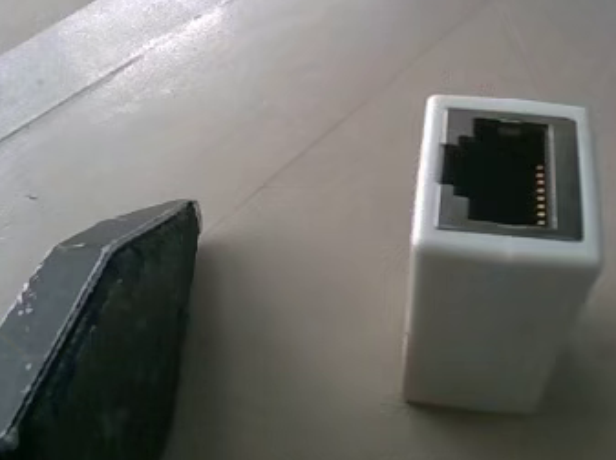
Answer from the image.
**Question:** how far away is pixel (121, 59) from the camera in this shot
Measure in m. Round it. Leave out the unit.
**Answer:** 0.14

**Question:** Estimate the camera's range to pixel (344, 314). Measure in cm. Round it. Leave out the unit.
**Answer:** 10

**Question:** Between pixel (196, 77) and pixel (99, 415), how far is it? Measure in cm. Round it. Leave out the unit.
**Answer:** 8

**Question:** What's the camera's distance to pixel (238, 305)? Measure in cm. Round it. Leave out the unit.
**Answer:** 10

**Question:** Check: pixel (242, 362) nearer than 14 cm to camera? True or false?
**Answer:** True.

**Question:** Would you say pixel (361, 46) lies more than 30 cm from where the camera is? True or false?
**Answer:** False.

